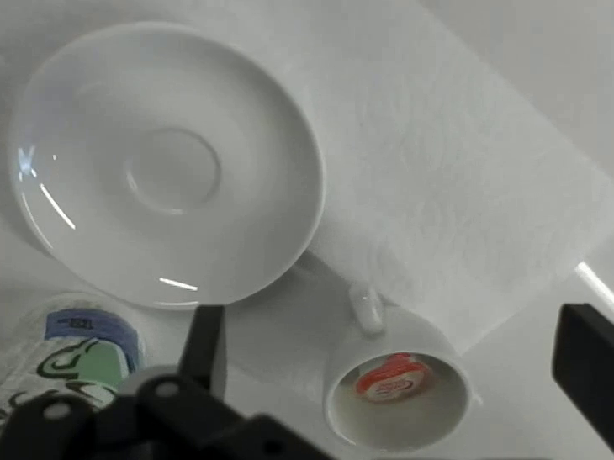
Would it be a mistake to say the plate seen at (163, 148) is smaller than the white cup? Yes.
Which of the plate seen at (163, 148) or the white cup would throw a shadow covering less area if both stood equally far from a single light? The white cup.
